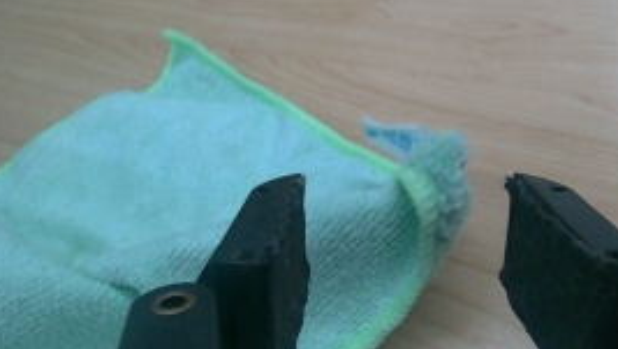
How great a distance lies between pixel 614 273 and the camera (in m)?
0.06

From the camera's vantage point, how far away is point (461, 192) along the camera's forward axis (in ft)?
0.43

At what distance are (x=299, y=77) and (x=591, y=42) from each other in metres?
0.15

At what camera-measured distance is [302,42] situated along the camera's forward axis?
301mm

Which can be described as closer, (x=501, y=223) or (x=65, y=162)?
(x=501, y=223)

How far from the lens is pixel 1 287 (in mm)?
154

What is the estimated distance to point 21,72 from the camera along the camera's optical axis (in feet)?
1.21

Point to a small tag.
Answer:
(392, 135)

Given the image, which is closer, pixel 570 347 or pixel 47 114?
pixel 570 347

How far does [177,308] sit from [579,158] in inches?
6.84

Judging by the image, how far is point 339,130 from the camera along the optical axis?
0.782 feet

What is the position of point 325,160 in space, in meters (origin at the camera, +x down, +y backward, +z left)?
(-0.006, -0.219, -0.008)

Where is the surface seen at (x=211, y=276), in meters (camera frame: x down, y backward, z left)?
(0.014, -0.072, 0.013)

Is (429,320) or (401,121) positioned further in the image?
(401,121)

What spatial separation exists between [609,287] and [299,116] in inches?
7.57

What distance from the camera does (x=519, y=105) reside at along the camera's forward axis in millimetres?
217

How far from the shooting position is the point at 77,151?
0.27 m

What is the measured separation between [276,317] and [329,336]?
74 mm
